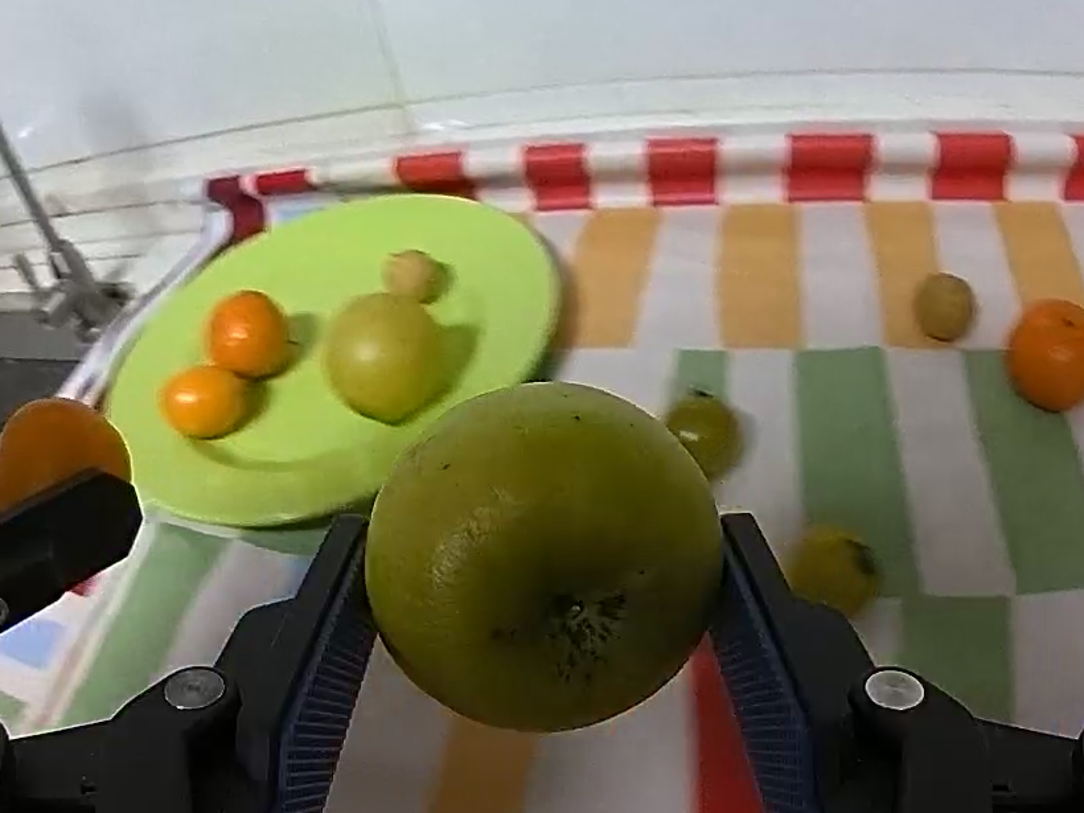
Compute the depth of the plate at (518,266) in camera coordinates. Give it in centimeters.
The camera is separated from the plate at (518,266) by 37.3 centimeters.
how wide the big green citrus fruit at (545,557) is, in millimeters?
A gripper closing on the big green citrus fruit at (545,557) needs an opening of about 47 millimeters.
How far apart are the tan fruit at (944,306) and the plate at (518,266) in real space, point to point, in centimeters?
A string stretched from the tan fruit at (944,306) to the plate at (518,266) would measure 18.8 centimeters.
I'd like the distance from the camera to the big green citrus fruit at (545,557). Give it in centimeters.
The big green citrus fruit at (545,557) sits 9.5 centimeters from the camera.
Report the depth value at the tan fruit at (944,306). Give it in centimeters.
The tan fruit at (944,306) has a depth from the camera of 29.8 centimeters.
